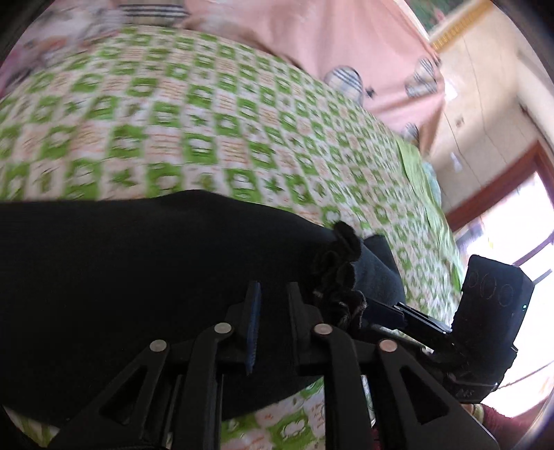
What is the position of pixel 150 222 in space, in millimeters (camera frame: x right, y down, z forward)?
(-78, -7, 119)

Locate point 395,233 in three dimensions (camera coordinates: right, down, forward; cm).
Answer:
(24.3, 0.2, 37.1)

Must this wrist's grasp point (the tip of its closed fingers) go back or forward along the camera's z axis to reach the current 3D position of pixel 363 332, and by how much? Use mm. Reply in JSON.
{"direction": "back", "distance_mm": 20}

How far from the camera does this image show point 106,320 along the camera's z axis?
0.084m

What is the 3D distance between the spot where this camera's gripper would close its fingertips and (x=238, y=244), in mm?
35

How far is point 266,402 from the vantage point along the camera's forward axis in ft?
0.372

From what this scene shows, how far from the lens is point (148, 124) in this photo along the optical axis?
177 millimetres

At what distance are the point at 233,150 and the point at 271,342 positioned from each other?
20.4cm

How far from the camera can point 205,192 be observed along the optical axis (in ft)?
0.514

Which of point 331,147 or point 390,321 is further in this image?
point 331,147

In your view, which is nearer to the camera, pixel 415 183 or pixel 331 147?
pixel 331 147

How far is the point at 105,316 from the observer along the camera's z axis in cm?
8.4

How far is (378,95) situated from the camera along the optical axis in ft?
1.764

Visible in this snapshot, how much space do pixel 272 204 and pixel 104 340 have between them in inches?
7.94

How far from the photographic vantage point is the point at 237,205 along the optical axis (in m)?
0.159

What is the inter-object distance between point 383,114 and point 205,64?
2.143ft

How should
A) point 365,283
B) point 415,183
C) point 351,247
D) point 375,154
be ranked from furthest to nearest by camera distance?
1. point 415,183
2. point 375,154
3. point 365,283
4. point 351,247

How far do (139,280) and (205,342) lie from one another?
0.065 metres

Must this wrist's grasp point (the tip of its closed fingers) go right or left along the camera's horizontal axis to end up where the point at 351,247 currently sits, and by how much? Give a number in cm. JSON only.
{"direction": "right", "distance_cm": 5.9}

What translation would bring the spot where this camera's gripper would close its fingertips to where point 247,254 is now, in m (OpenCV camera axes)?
(-0.016, -0.021, 0.007)

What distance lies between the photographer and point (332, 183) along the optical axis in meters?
0.330

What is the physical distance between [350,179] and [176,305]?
1.241ft

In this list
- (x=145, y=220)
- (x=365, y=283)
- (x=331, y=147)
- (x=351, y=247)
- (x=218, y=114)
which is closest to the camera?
(x=145, y=220)

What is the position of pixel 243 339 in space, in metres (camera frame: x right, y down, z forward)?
(-0.010, 0.039, 0.070)

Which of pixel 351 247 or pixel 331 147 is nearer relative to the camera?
pixel 351 247

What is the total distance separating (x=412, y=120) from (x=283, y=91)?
0.693 m

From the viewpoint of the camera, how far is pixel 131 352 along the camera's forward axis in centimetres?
8.5
